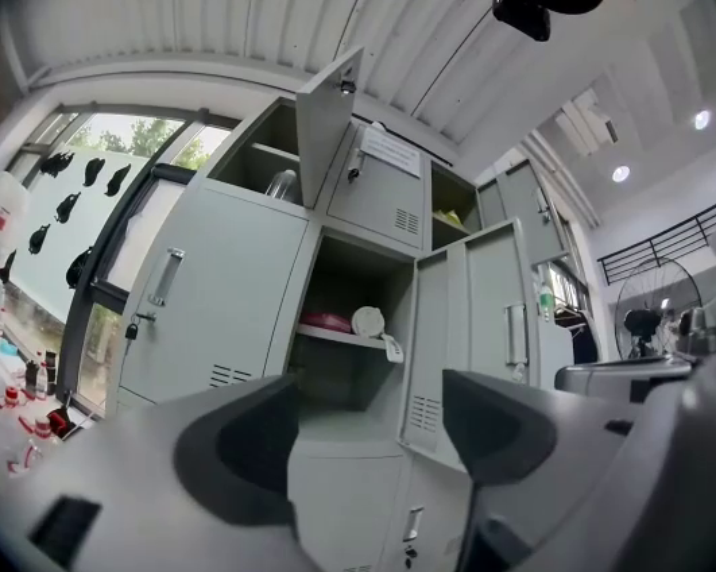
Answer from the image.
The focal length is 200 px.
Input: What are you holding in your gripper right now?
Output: Nothing, it's empty
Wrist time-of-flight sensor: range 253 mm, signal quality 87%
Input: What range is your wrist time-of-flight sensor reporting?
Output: It is reporting a range of 253 mm.
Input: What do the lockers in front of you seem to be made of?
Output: They seem to be made of painted sheet metal.
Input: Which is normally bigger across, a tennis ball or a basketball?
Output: A basketball is normally much bigger across than a tennis ball.
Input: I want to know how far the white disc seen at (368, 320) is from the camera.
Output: It's about 52.8 cm away.
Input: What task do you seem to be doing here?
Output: I seem to be working at a set of lockers, perhaps putting something in, taking something out or moving a door, but the exact task isn't clear.
